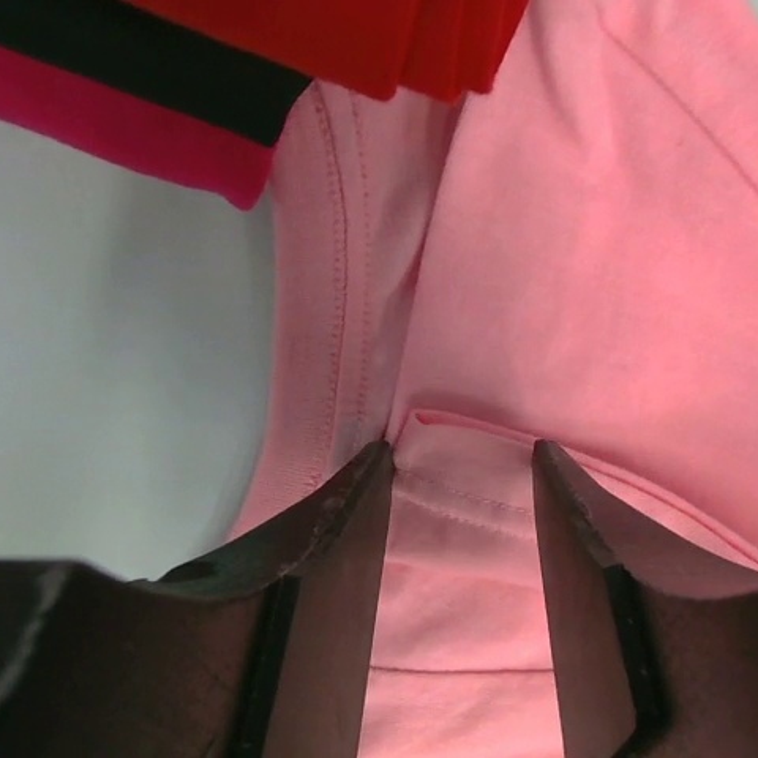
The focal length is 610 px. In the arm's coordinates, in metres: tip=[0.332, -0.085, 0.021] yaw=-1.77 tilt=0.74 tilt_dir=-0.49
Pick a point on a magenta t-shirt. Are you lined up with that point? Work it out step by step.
Magenta t-shirt: pixel (114, 119)
Where the gripper would land, going straight down: (460, 448)
Gap right in the picture: about -0.064 m
Gap up in the picture: about 0.068 m
Picture right, in the arm's axes = (cos(yaw), sin(yaw)) = (cos(-1.77), sin(-1.77)) = (-0.198, -0.980)
Picture up, in the arm's axes = (-sin(yaw), cos(yaw)) = (0.980, -0.198)
Move = gap right * picture right + gap up * picture up = -0.064 * (-0.198, -0.980) + 0.068 * (0.980, -0.198) = (0.079, 0.049) m
Target = tip + move = (0.332, -0.085) + (0.079, 0.049) = (0.411, -0.036) m
Distance to move = sqrt(0.079^2 + 0.049^2) = 0.093 m
Lined up (within 0.02 m)? 0.093 >= 0.02, so no
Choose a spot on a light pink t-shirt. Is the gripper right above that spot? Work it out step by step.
Light pink t-shirt: pixel (667, 285)
Where the gripper would land, going straight down: (460, 448)
Gap right in the picture: about 0.055 m
Gap up in the picture: about 0.039 m
Picture right, in the arm's axes = (cos(yaw), sin(yaw)) = (cos(-1.77), sin(-1.77)) = (-0.198, -0.980)
Picture up, in the arm's axes = (-sin(yaw), cos(yaw)) = (0.980, -0.198)
Move = gap right * picture right + gap up * picture up = 0.055 * (-0.198, -0.980) + 0.039 * (0.980, -0.198) = (0.027, -0.062) m
Target = tip + move = (0.332, -0.085) + (0.027, -0.062) = (0.359, -0.147) m
Distance to move = sqrt(0.027^2 + (-0.062)^2) = 0.068 m
Lined up (within 0.02 m)? 0.068 >= 0.02, so no
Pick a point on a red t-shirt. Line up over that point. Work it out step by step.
Red t-shirt: pixel (406, 40)
Where the gripper would land, going straight down: (460, 448)
Gap right in the picture: about -0.021 m
Gap up in the picture: about 0.070 m
Picture right, in the arm's axes = (cos(yaw), sin(yaw)) = (cos(-1.77), sin(-1.77)) = (-0.198, -0.980)
Picture up, in the arm's axes = (-sin(yaw), cos(yaw)) = (0.980, -0.198)
Move = gap right * picture right + gap up * picture up = -0.021 * (-0.198, -0.980) + 0.070 * (0.980, -0.198) = (0.073, 0.007) m
Target = tip + move = (0.332, -0.085) + (0.073, 0.007) = (0.405, -0.078) m
Distance to move = sqrt(0.073^2 + 0.007^2) = 0.073 m
Lined up to begin with (within 0.02 m)? 0.073 >= 0.02, so no
